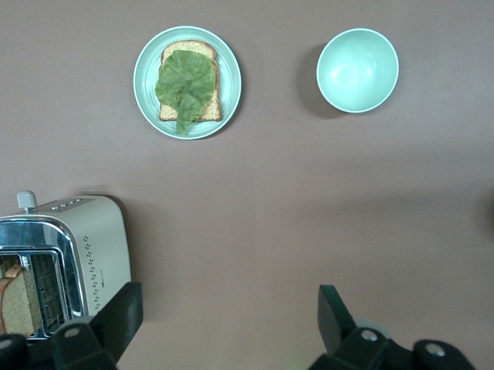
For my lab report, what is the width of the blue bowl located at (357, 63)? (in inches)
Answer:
~5.3in.
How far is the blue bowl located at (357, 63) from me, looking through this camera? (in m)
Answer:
~0.530m.
